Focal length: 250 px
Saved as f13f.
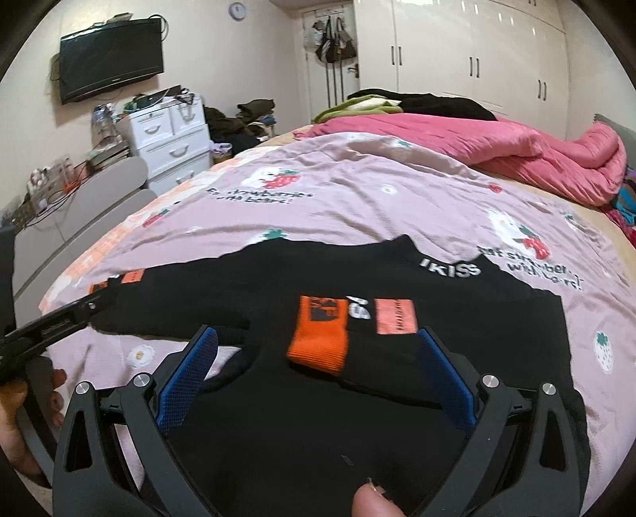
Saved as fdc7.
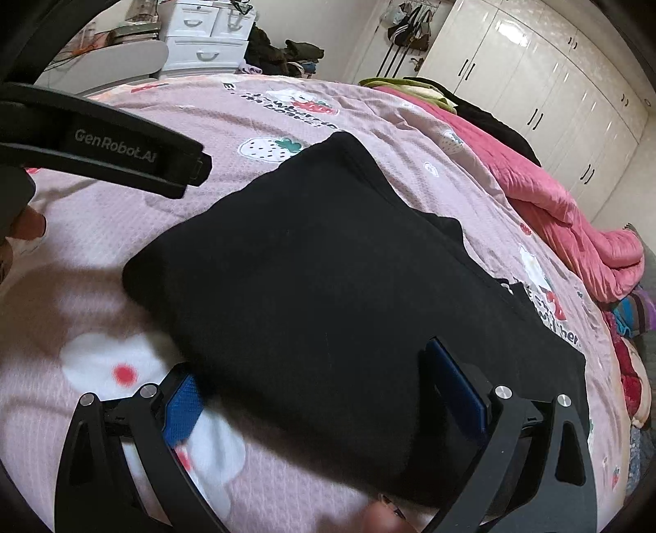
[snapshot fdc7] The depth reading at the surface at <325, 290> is 12.2 cm.
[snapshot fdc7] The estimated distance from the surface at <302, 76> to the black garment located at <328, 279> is 218.5 cm.
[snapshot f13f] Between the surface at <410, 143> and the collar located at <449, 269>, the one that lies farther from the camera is the surface at <410, 143>.
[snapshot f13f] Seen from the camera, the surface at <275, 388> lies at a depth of 18.7 cm.
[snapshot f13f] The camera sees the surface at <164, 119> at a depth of 106.1 cm.
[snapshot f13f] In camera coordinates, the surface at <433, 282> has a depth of 28.1 cm.
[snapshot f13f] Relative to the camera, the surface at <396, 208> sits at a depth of 42.8 cm.
